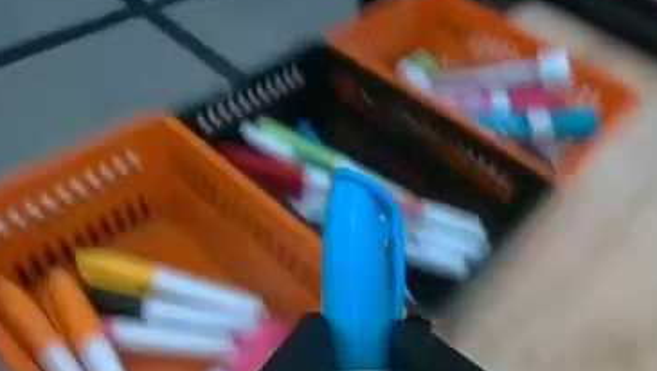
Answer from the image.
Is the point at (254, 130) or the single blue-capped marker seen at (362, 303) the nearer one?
the single blue-capped marker seen at (362, 303)

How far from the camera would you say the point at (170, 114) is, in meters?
0.27 m

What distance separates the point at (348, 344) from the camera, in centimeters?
10 cm

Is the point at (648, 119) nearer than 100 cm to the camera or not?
yep

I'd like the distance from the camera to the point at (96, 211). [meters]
0.26 m

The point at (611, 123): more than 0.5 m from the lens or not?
nope

